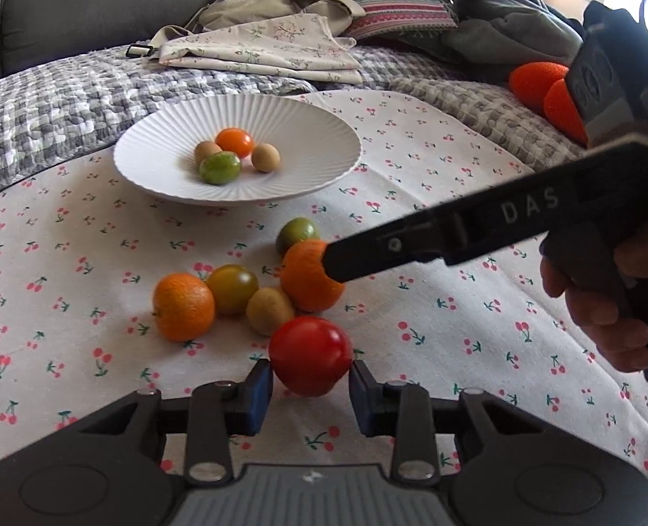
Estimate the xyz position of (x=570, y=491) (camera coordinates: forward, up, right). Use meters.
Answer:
(0.044, -0.042, 0.048)

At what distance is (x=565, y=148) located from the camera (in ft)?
1.252

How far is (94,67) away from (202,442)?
623mm

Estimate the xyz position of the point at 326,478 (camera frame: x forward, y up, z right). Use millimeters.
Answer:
(57, -40, 1)

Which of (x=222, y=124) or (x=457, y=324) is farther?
(x=222, y=124)

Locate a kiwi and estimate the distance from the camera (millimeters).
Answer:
[270,311], 183 millimeters

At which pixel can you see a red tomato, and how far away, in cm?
(310, 356), 13.3 cm

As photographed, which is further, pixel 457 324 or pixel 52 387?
pixel 457 324

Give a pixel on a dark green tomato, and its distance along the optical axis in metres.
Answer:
(233, 289), 0.190 metres

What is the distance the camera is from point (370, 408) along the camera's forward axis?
0.098m

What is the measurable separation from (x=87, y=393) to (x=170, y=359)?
0.053 meters

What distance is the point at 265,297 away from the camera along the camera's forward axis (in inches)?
7.31

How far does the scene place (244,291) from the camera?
0.193 meters

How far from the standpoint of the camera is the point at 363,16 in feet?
1.926

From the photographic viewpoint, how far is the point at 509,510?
4.4cm

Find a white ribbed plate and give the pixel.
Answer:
[316, 155]

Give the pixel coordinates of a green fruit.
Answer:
(297, 234)

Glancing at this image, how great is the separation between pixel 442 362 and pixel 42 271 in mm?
281

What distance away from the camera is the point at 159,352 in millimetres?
173

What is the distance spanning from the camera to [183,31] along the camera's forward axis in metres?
0.575

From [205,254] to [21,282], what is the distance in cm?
14.8

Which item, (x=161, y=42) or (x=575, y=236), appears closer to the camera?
(x=575, y=236)
